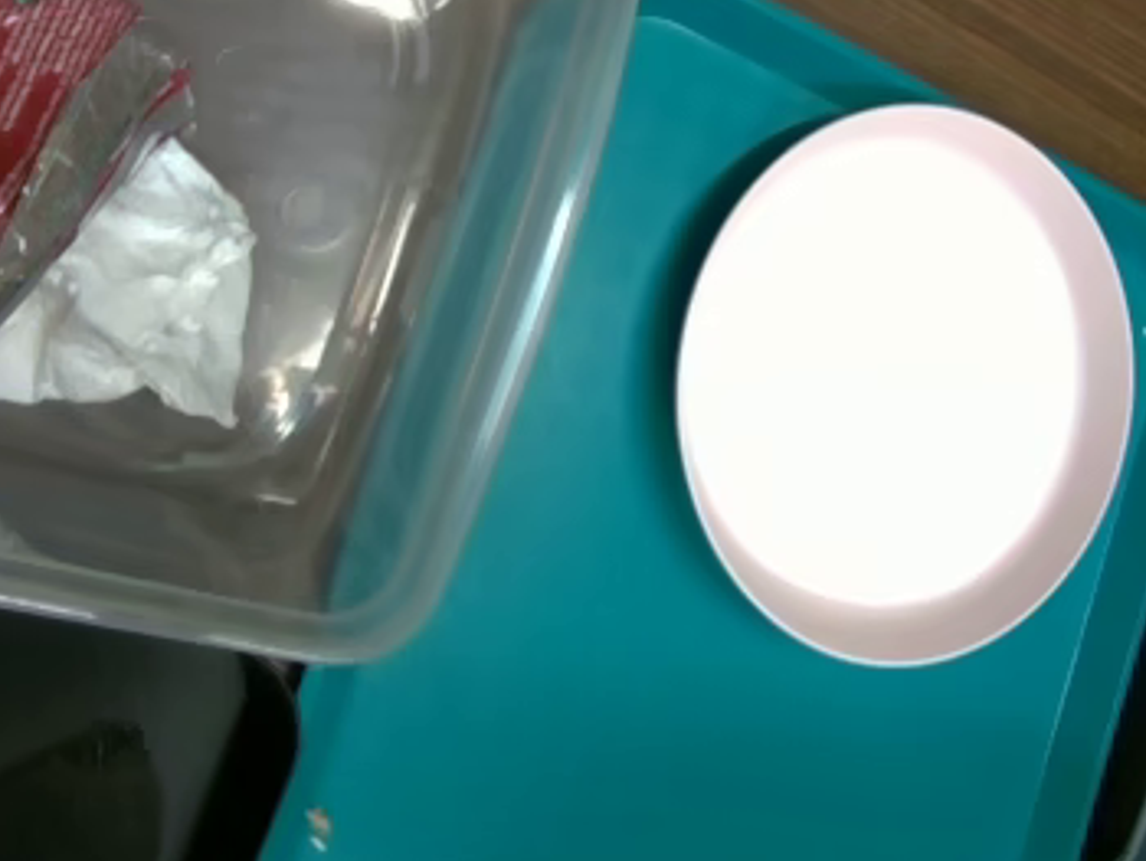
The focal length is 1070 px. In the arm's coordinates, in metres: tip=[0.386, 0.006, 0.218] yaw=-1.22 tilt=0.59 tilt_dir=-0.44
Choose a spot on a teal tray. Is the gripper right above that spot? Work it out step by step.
Teal tray: pixel (636, 790)
Where the gripper would land: (394, 535)
Error right in the picture: about 0.096 m
Error up in the picture: about -0.108 m
Picture right, in the arm's axes = (cos(yaw), sin(yaw)) = (cos(-1.22), sin(-1.22)) = (0.344, -0.939)
Picture up, in the arm's axes = (-sin(yaw), cos(yaw)) = (0.939, 0.344)
Move = error right * picture right + error up * picture up = 0.096 * (0.344, -0.939) + (-0.108) * (0.939, 0.344) = (-0.068, -0.127) m
New position = tip + move = (0.386, 0.006) + (-0.068, -0.127) = (0.318, -0.121) m
Distance to move = sqrt((-0.068)^2 + (-0.127)^2) = 0.144 m
Lined up (within 0.02 m)? 0.144 >= 0.02, so no
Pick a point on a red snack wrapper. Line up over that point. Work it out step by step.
Red snack wrapper: pixel (8, 99)
Where the gripper would land: (394, 535)
Error right in the picture: about -0.068 m
Error up in the picture: about 0.087 m
Picture right, in the arm's axes = (cos(yaw), sin(yaw)) = (cos(-1.22), sin(-1.22)) = (0.344, -0.939)
Picture up, in the arm's axes = (-sin(yaw), cos(yaw)) = (0.939, 0.344)
Move = error right * picture right + error up * picture up = -0.068 * (0.344, -0.939) + 0.087 * (0.939, 0.344) = (0.058, 0.094) m
New position = tip + move = (0.386, 0.006) + (0.058, 0.094) = (0.444, 0.100) m
Distance to move = sqrt(0.058^2 + 0.094^2) = 0.110 m
Lined up already (within 0.02 m)? 0.110 >= 0.02, so no
